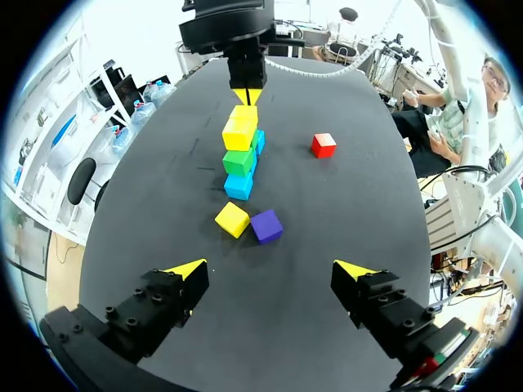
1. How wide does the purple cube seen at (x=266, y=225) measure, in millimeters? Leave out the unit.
32
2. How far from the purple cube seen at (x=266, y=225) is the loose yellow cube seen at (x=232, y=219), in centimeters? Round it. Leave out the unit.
4
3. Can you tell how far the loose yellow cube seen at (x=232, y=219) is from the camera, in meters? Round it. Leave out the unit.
0.20
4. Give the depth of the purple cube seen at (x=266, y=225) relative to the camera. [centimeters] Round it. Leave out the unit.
20
